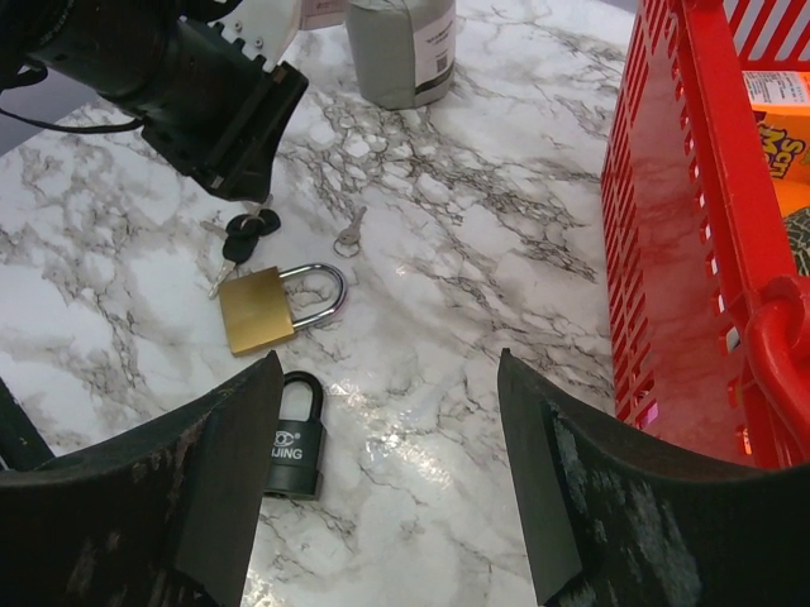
Q1. Tell me the actual length of the brass padlock near (257,315). (in inches) Just the number.
A1. 3.9

Q2. What's the distance from my viewpoint to the black padlock near (294,479) in inches? Just the number.
A2. 12.4

